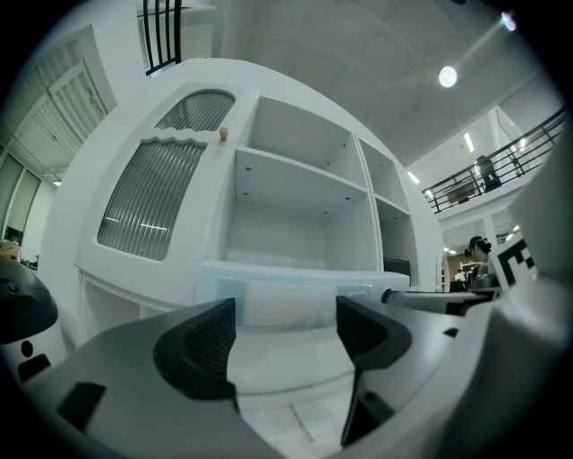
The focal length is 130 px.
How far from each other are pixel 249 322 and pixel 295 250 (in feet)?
1.404

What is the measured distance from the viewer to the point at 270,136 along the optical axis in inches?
21.38

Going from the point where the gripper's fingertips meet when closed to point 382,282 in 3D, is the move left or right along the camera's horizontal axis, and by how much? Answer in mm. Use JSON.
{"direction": "right", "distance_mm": 97}

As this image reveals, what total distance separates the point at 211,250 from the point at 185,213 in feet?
0.258

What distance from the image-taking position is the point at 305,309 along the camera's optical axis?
10.0cm

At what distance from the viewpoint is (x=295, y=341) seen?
42.5 cm

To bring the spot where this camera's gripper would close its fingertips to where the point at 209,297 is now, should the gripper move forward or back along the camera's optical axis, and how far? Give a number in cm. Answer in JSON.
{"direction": "back", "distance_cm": 2.1}

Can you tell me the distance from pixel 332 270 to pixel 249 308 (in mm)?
458

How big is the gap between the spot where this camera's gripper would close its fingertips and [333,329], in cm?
55.8

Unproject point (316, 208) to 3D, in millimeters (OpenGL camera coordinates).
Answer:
(117, 88, -510)

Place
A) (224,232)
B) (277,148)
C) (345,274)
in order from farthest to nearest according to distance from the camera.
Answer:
(277,148) → (224,232) → (345,274)

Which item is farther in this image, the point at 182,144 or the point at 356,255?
the point at 356,255

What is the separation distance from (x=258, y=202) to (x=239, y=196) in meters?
0.073

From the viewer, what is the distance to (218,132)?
0.249 metres

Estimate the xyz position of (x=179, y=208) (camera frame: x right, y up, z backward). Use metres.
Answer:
(-0.179, 0.038, -0.192)

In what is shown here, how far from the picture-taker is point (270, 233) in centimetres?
50.0

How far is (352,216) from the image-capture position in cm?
43.4

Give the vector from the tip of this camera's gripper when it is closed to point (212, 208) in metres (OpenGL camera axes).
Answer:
(-0.131, 0.092, -0.099)

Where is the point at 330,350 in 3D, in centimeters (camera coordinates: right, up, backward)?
(19.2, -51.5, -45.3)

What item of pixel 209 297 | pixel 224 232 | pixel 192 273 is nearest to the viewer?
pixel 209 297

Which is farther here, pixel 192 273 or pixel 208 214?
pixel 208 214

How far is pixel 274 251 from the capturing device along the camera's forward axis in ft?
1.598

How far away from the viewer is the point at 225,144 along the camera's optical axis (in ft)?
0.816

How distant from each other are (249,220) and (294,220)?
17.8cm

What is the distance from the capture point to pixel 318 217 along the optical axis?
0.582 metres

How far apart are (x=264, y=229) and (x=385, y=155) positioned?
68.2 centimetres

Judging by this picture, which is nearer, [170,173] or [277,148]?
[170,173]
